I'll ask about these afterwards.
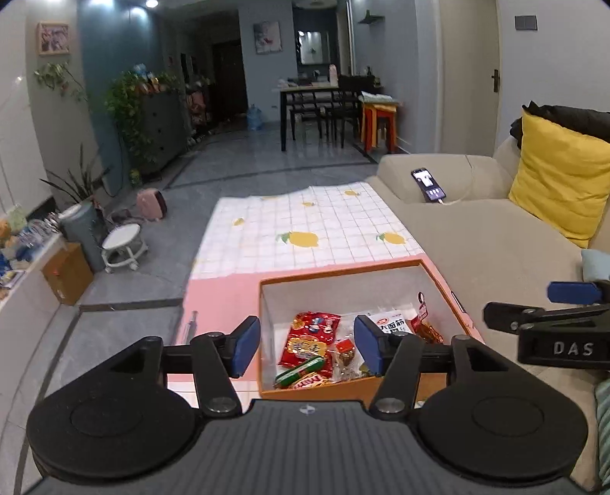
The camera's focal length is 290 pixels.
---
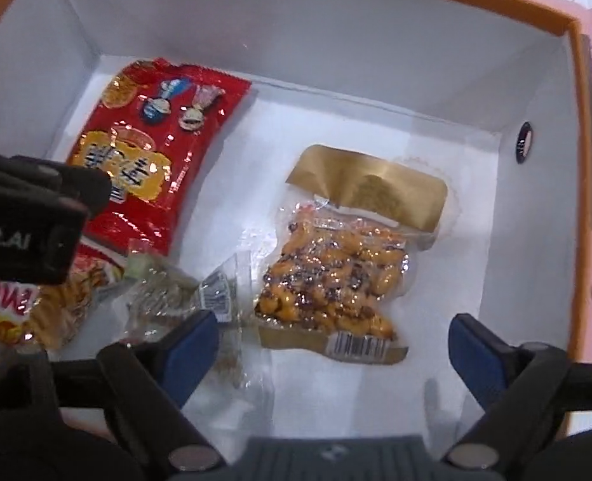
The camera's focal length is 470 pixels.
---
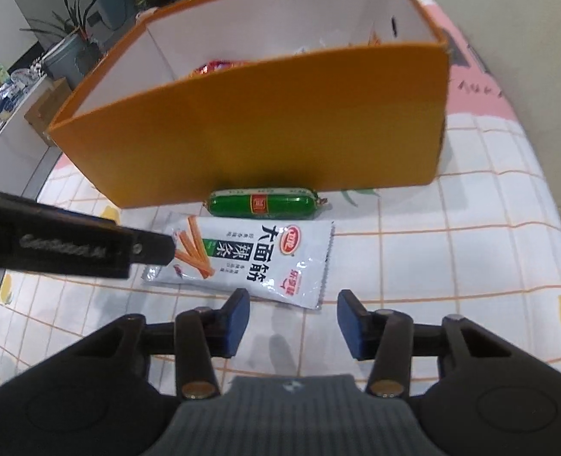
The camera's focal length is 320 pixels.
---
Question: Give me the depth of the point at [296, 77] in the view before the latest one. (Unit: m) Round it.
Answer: 0.3 metres

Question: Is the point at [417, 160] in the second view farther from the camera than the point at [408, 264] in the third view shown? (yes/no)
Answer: yes

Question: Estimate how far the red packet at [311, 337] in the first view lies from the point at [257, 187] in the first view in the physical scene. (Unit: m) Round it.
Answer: 2.0 metres

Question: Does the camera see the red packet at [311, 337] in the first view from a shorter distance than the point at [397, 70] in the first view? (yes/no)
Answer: yes

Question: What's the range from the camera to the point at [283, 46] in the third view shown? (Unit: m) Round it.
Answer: 0.3 metres

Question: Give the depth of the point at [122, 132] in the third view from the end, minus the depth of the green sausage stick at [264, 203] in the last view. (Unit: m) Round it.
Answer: 2.1 metres

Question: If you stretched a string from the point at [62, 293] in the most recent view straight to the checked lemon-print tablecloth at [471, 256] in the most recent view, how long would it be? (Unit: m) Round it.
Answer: 0.3 metres

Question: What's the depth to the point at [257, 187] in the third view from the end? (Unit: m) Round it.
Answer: 2.3 metres

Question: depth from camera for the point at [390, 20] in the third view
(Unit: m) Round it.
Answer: 0.3 metres

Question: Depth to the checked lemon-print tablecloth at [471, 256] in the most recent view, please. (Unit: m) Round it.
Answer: 0.2 metres

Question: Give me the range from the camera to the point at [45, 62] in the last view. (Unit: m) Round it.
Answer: 1.2 metres

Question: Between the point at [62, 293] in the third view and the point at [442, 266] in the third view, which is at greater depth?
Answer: the point at [62, 293] in the third view

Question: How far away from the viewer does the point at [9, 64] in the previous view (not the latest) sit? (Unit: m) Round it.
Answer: 0.2 metres

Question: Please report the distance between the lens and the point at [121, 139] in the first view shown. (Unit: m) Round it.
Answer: 2.3 metres

